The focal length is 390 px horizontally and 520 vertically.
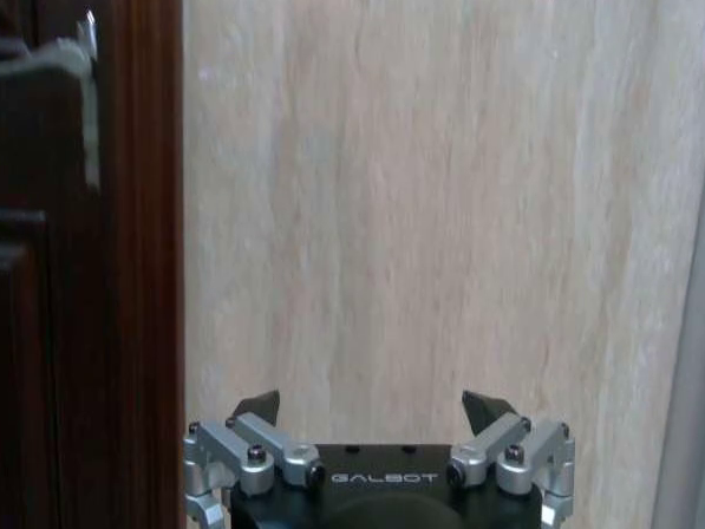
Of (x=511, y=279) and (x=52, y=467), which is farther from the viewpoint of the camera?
(x=52, y=467)

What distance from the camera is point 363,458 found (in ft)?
0.423

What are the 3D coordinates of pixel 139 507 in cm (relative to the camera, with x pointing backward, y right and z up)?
(-32.6, -18.4, -15.7)

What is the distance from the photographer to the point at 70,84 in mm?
399

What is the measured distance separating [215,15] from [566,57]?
0.295 metres

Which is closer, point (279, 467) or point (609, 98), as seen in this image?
point (279, 467)

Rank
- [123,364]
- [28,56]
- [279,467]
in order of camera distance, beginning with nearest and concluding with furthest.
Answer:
[279,467], [123,364], [28,56]

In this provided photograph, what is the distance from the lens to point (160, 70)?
30.2 centimetres

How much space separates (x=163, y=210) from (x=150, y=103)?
0.064 metres

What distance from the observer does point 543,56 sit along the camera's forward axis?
1.078 ft

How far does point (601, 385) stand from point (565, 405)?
0.124 feet

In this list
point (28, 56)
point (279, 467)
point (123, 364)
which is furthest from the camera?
point (28, 56)

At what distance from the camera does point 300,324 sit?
1.116 feet

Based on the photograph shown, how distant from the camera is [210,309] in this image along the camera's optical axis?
1.116 feet

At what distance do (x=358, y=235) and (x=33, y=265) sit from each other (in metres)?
0.363

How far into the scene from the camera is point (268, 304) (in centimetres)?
33.8

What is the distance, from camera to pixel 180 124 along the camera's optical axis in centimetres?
31.6

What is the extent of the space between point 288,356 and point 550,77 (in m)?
0.291

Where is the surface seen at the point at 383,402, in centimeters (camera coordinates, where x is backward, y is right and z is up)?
(-35.1, 2.8, -9.5)

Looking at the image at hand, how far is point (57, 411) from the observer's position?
1.430 ft

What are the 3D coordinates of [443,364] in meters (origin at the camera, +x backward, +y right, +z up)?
(-0.350, 0.083, -0.068)

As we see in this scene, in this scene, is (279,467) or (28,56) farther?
(28,56)

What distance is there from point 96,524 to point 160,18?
0.438 m
